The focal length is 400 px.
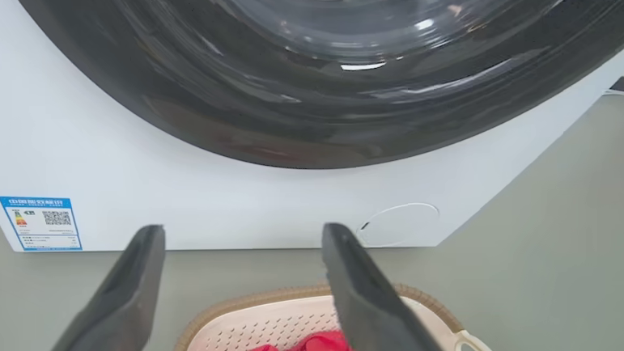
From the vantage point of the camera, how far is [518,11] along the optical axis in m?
0.31

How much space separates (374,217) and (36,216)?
38.8cm

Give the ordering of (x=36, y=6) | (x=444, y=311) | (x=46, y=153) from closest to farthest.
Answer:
(x=36, y=6) < (x=46, y=153) < (x=444, y=311)

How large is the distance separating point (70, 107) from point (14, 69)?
4.5cm

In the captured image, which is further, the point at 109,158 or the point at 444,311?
the point at 444,311

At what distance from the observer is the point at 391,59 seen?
31.8 cm

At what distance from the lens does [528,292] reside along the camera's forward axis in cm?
62.1

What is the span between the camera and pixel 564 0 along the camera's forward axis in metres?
0.30

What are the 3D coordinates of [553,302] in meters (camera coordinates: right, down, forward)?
(0.352, 0.187, 0.623)

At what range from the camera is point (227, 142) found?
0.31 metres

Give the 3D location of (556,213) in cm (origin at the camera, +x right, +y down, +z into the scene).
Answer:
(42.0, 6.6, 74.1)

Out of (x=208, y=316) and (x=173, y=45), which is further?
(x=208, y=316)

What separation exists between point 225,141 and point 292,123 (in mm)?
55

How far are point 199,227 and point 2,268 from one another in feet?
0.80

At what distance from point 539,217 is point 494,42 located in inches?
19.99

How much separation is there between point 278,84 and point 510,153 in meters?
0.31

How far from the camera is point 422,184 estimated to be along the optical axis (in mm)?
479

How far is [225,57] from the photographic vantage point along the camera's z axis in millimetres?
263

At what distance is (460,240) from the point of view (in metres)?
0.65

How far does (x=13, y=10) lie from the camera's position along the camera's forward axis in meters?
0.21

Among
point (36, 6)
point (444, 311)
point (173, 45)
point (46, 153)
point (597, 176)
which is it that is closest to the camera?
point (36, 6)

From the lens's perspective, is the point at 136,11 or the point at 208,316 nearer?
the point at 136,11

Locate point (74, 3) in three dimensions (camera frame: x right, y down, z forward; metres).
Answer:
(-0.132, -0.096, 0.199)
